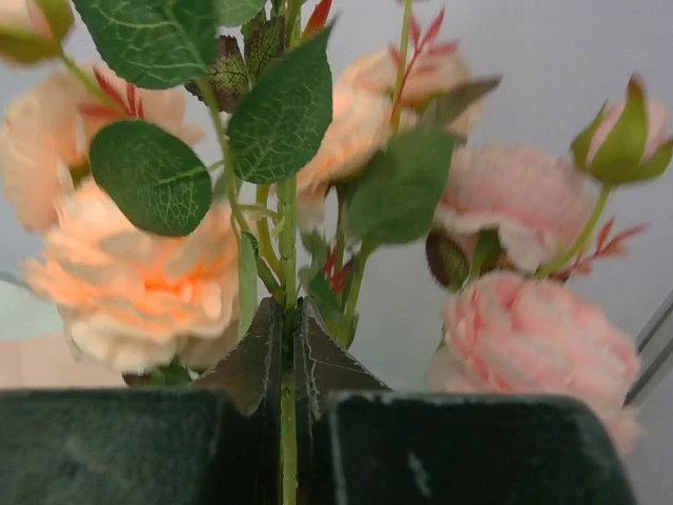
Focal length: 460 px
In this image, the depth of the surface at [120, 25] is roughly 8 centimeters.
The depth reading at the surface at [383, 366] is 63 centimeters.
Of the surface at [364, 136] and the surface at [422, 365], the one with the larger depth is the surface at [422, 365].
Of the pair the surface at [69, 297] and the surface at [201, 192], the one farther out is the surface at [69, 297].
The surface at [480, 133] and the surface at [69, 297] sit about 42 centimeters from each other.
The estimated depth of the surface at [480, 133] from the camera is 46 centimeters.
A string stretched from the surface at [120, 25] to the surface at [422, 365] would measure 59 centimeters.
